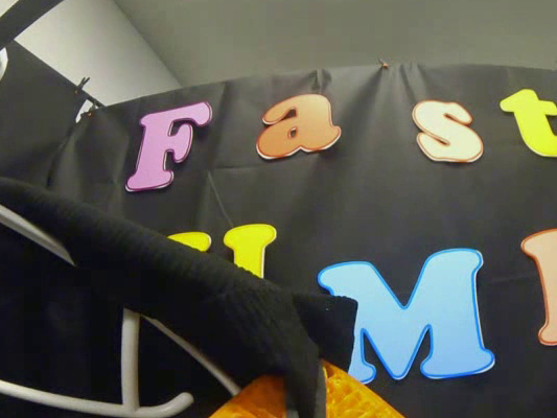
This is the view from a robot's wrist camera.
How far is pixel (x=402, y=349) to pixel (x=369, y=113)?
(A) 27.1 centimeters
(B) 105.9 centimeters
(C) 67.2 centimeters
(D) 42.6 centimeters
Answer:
C
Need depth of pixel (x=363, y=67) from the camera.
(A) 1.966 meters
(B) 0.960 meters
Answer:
B
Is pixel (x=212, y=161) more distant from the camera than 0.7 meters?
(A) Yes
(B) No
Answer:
A
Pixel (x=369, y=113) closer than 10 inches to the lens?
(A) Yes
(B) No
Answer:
B
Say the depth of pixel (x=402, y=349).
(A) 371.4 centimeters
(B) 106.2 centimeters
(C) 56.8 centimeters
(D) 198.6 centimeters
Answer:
C
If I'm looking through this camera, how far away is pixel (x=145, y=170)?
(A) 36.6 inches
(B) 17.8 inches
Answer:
A
